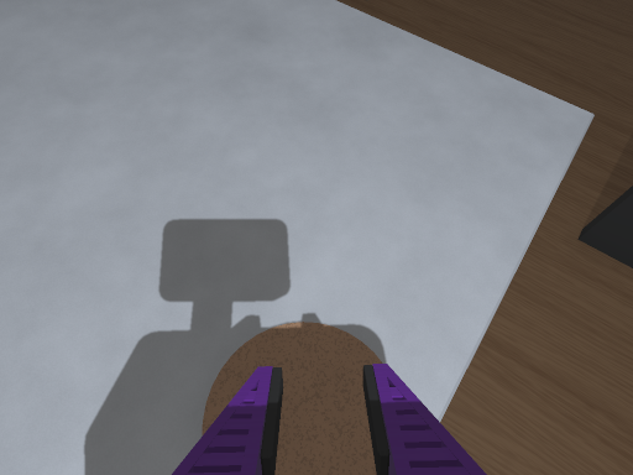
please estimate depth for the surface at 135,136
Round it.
28 centimetres

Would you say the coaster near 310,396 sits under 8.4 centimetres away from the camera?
no

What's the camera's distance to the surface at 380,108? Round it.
31 centimetres

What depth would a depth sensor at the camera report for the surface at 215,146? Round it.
28 centimetres

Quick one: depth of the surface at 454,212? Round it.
26 centimetres

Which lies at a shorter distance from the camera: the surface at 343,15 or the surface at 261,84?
the surface at 261,84

